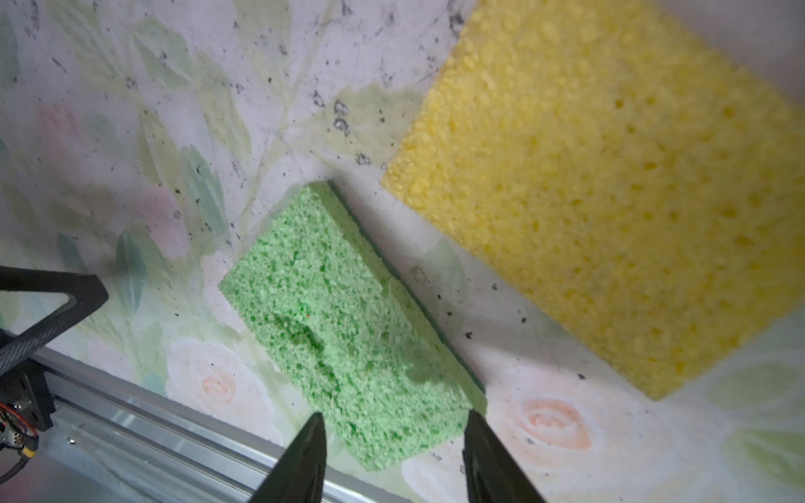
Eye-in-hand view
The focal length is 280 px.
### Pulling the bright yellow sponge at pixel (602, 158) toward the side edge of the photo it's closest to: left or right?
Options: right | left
right

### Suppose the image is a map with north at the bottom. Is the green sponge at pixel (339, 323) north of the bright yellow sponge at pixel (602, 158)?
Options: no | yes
yes

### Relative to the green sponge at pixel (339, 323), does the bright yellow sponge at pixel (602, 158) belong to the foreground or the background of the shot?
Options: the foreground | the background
the foreground

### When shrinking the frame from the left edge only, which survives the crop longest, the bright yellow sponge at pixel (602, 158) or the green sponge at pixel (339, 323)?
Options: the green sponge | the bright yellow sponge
the bright yellow sponge

